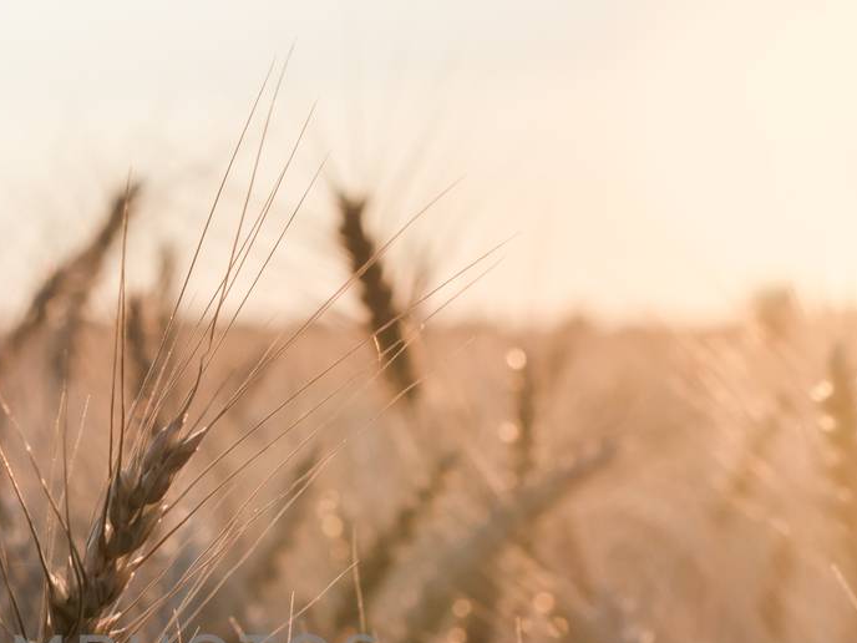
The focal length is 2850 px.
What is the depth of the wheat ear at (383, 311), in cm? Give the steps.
Edges: (341, 190), (412, 406)
Real size ~ 7.0 cm
Apparent size = sqrt((412 - 341)**2 + (406 - 190)**2) = 227 px
Distance = focal length * real size / apparent size = 2850 * 7.0 / 227 = 87.9 cm
